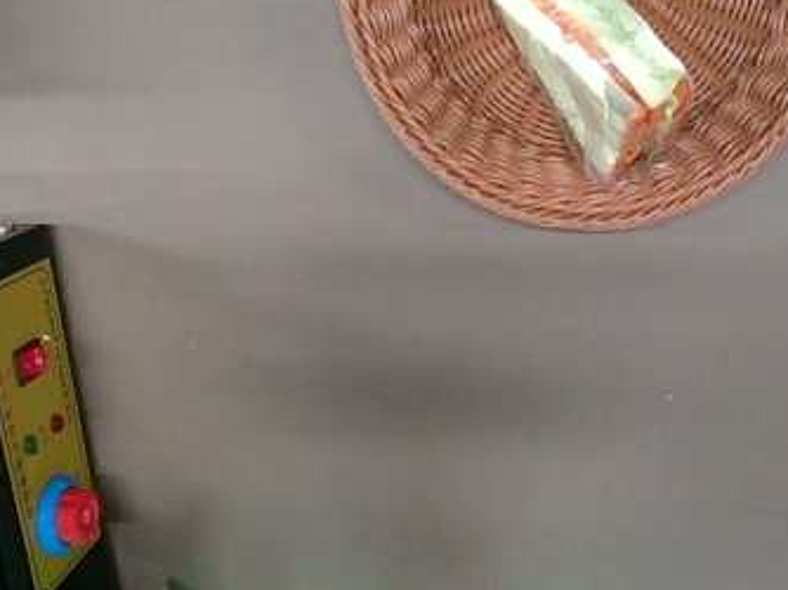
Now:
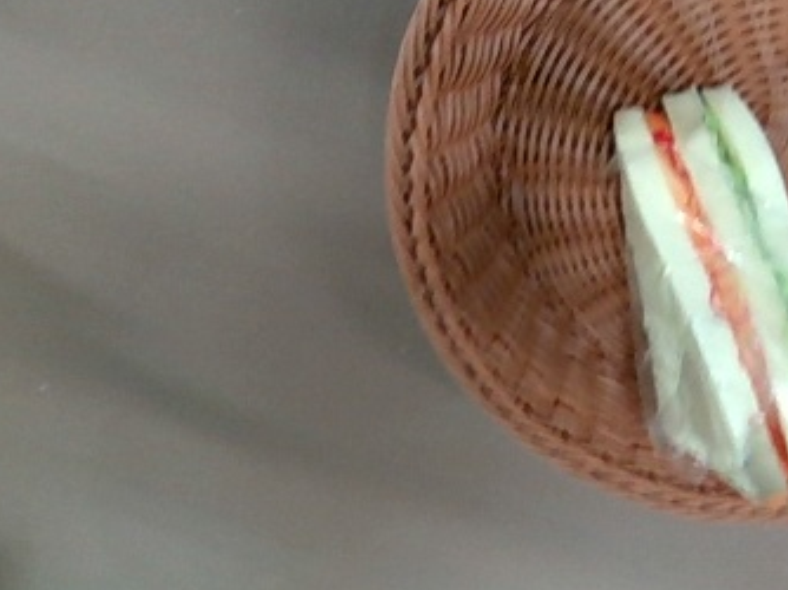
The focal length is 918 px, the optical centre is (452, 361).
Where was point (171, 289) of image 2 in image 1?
[256, 231]
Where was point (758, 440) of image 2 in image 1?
[613, 90]
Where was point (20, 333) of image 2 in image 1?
[167, 309]
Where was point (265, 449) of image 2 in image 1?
[354, 332]
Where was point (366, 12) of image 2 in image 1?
out of view
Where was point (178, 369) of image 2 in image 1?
[277, 291]
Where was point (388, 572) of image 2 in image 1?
[472, 402]
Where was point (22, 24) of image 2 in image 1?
[119, 86]
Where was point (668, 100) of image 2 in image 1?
out of view
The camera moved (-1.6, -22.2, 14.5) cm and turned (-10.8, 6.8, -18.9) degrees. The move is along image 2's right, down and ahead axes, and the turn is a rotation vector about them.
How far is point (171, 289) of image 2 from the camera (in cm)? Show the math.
Match in image 1: (256, 231)
Lens distortion: small
Corrected for the turn = (256, 231) rotated by (10.8, -6.8, 18.9) degrees = (214, -38)
Shift in y = -38 - 289 = -327 px
Pixels from centre = -38 - 361 = -399 px
Depth = (focal length * move down - pixels from centre * move ahead) / shift = (918 * (-22.2) - (-399) * 14.5) / (-327) = (-20379.6 - (-5785.5)) / (-327) = -14594.1 / (-327) = 44.6 cm
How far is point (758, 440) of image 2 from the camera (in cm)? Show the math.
Match in image 1: (613, 90)
Lens distortion: small
Corrected for the turn = (613, 90) rotated by (10.8, -6.8, 18.9) degrees = (623, -46)
Shift in y = -46 - 440 = -486 px
Pixels from centre = -46 - 361 = -407 px
Depth = (focal length * move down - pixels from centre * move ahead) / shift = (918 * (-22.2) - (-407) * 14.5) / (-486) = (-20379.6 - (-5901.5)) / (-486) = -14478.1 / (-486) = 29.8 cm
